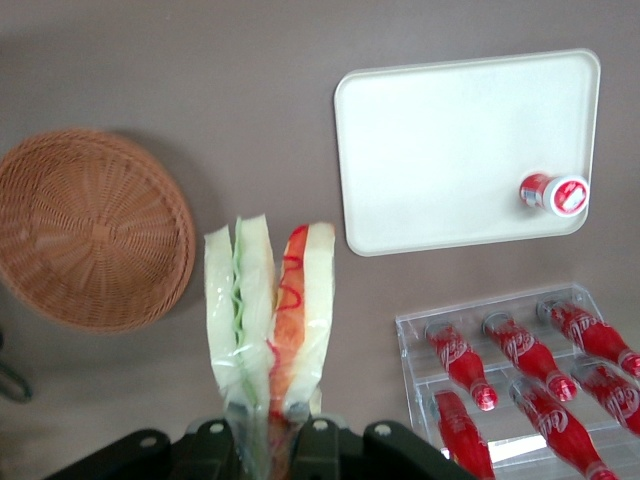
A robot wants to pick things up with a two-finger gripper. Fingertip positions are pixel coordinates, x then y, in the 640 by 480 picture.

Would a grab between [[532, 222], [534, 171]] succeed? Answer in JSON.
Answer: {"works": false, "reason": "slips"}

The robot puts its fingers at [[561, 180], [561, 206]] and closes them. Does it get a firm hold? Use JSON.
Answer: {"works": false, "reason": "too_narrow"}

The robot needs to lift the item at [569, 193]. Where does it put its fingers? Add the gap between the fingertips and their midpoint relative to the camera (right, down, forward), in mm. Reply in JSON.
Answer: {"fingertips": [[544, 219], [565, 166]], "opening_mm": 78, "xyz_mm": [332, -74, 551]}

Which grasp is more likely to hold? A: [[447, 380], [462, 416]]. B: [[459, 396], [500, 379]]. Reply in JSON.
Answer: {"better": "B", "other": "misses"}

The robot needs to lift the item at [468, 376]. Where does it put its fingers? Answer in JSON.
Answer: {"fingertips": [[466, 403], [489, 375]]}

